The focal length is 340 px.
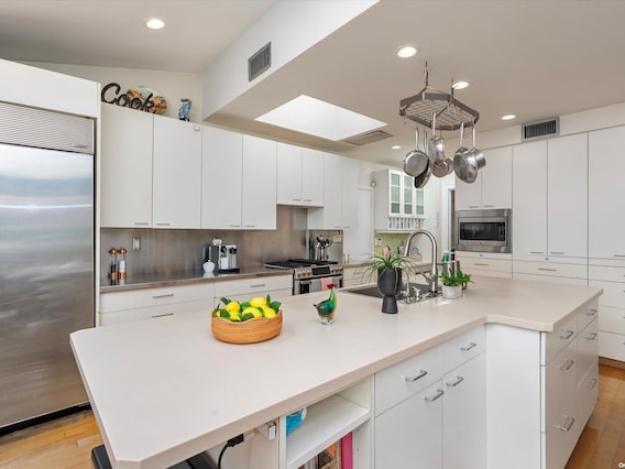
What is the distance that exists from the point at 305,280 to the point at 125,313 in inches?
69.3

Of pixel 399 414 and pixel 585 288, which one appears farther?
pixel 585 288

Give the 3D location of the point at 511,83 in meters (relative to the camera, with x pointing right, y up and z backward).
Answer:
(1.65, 1.26, -2.85)

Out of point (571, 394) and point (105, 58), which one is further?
point (105, 58)

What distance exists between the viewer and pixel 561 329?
69.5 inches

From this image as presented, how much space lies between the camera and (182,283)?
2832 mm

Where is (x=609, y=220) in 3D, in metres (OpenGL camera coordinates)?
(2.99, 0.14, -3.47)

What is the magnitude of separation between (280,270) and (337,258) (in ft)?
4.90

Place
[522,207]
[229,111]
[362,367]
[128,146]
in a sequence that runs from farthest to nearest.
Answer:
[522,207] → [229,111] → [128,146] → [362,367]

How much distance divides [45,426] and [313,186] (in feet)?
10.6

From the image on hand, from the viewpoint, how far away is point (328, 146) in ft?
15.9

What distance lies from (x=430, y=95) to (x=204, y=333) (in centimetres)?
180

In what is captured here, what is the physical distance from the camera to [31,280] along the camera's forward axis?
83.6 inches

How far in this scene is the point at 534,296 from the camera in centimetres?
219

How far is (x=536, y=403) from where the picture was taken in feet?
5.12

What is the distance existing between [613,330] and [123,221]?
474 cm

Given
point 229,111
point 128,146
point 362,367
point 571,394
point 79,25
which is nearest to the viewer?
point 362,367

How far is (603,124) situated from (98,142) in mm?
4633

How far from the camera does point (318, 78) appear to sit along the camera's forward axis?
8.59 feet

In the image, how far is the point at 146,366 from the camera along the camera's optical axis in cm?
106

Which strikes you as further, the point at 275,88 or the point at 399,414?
the point at 275,88

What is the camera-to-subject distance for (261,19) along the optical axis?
253cm

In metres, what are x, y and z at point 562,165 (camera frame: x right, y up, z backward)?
(2.74, 0.75, -3.76)
